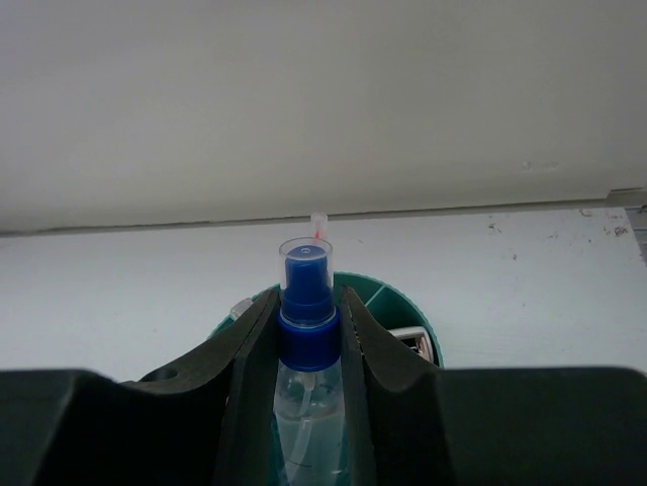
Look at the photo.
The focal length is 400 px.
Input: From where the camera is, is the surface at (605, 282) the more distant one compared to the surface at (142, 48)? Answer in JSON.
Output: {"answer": false}
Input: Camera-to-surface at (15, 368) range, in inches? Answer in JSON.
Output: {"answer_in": 17.2}
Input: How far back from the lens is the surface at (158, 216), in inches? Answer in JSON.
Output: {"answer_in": 23.2}
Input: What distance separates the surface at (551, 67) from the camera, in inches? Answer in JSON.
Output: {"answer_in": 12.5}
